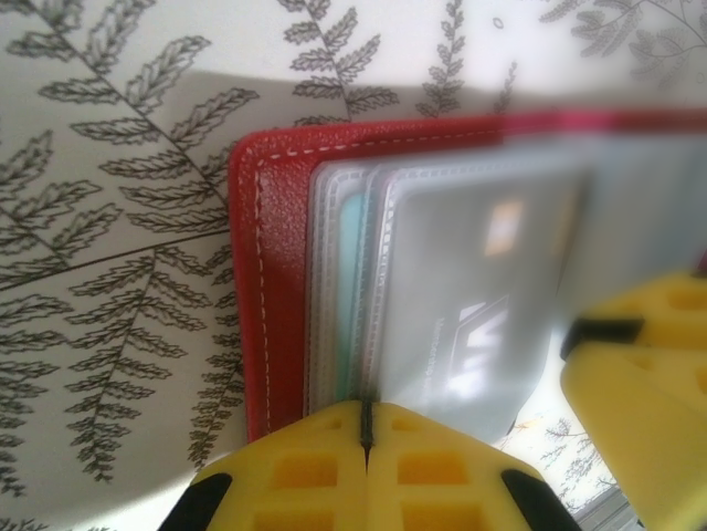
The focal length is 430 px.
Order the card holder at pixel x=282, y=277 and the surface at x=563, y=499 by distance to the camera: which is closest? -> the card holder at pixel x=282, y=277
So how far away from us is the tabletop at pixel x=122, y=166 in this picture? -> 6.1 centimeters
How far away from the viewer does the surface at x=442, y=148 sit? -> 8.4 centimeters
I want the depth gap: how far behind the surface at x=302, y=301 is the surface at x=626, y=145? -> 3.1 centimeters
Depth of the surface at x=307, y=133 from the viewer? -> 6.8 centimeters
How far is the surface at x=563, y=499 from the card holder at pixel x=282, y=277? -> 24.3 centimeters
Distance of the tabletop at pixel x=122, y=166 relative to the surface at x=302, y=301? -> 3.6 centimeters
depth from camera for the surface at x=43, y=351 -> 6.4 centimeters
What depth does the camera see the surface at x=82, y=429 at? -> 7.2 centimeters
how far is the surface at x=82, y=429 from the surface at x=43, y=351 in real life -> 1.7 centimeters
